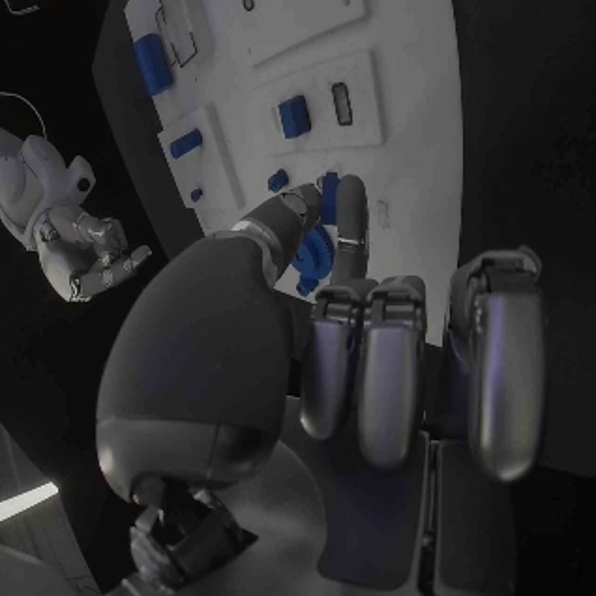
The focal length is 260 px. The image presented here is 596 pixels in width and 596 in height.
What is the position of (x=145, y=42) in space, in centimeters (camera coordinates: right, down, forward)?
(-17.2, -22.1, 19.1)

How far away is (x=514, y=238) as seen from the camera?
0.13 meters

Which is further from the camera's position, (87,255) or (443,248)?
(87,255)

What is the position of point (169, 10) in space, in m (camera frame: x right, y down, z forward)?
(-0.123, -0.213, 0.157)

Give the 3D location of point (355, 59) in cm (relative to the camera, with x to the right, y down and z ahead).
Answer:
(3.5, -11.3, 12.2)

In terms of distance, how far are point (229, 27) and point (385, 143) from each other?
15.3 centimetres

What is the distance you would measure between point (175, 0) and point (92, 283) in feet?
0.90

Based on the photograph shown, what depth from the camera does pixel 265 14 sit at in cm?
13.1

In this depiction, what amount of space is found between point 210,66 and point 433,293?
0.868 ft

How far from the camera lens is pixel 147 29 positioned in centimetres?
20.8

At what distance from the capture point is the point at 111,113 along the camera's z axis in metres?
0.41

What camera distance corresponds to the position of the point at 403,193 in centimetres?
16.3

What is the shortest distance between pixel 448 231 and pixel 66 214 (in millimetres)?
403

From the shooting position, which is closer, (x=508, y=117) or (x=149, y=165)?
(x=508, y=117)

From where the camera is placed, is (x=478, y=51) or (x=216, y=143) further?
(x=216, y=143)

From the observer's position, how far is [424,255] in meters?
0.18

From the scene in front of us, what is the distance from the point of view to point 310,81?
146 mm

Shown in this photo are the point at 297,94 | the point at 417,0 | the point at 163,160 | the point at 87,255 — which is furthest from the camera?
the point at 163,160

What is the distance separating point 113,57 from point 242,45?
37.2 cm

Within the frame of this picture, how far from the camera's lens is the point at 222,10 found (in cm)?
15.2

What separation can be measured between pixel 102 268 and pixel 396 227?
33.9cm

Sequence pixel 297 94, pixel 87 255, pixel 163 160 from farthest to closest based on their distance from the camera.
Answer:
pixel 163 160, pixel 87 255, pixel 297 94

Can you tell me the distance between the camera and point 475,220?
0.14 meters
